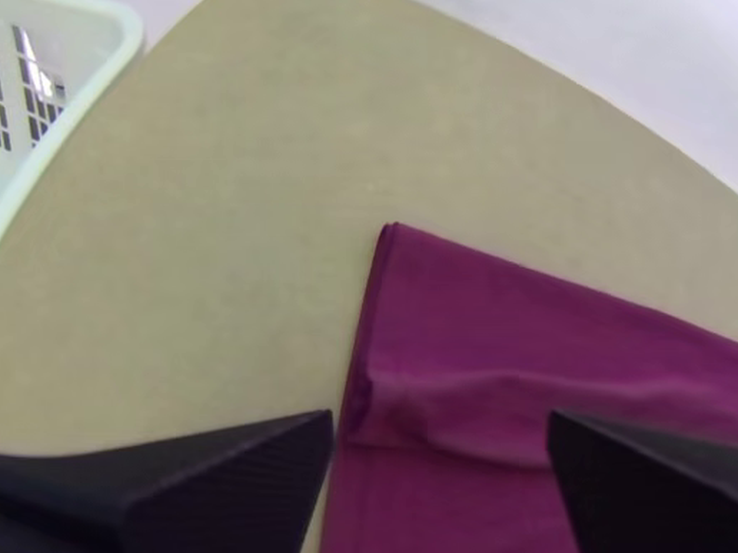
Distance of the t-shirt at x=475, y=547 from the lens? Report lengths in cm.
21.8 centimetres
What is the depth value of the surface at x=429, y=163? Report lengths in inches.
12.3 inches
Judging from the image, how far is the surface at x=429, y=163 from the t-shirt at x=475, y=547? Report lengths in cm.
23.1 centimetres
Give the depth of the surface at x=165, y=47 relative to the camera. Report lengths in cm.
30.1 centimetres
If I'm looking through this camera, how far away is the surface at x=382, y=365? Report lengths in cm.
24.5 centimetres
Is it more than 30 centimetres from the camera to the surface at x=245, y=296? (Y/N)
N
